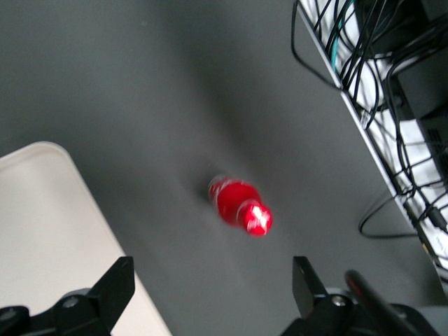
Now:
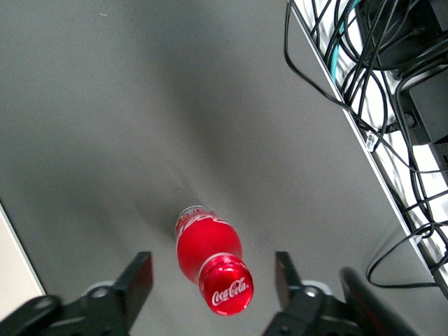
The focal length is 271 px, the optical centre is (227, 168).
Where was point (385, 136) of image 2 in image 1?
[377, 114]
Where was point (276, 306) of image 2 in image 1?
[286, 252]
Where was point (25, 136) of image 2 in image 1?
[92, 125]
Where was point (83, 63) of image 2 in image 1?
[131, 64]
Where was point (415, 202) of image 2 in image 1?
[400, 169]
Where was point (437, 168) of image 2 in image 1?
[422, 140]
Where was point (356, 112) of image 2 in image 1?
[352, 95]
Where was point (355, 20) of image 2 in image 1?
[353, 13]
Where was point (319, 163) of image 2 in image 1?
[320, 139]
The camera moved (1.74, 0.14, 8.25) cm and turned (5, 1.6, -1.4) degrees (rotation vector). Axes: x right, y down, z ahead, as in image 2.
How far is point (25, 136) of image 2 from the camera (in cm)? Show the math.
In image 1: (92, 125)
Lens distortion: small
Without the rotation = (92, 125) rotated by (-5, -1.6, 1.4) degrees = (85, 145)
Disparity in x = 85 - 25 = 60 px
Pixels from centre = 85 - 227 = -142 px
Depth = (focal length * move right - pixels from centre * move ahead) / disparity = (271 * 1.74 - (-142) * 8.25) / 60 = (471.54 - (-1171.5)) / 60 = 1643.04 / 60 = 27.4 cm
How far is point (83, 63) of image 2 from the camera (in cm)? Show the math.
In image 1: (131, 64)
Lens distortion: small
Without the rotation = (131, 64) rotated by (-5, -1.6, 1.4) degrees = (128, 87)
Disparity in x = 128 - 83 = 45 px
Pixels from centre = 128 - 227 = -99 px
Depth = (focal length * move right - pixels from centre * move ahead) / disparity = (271 * 1.74 - (-99) * 8.25) / 45 = (471.54 - (-816.75)) / 45 = 1288.29 / 45 = 28.6 cm
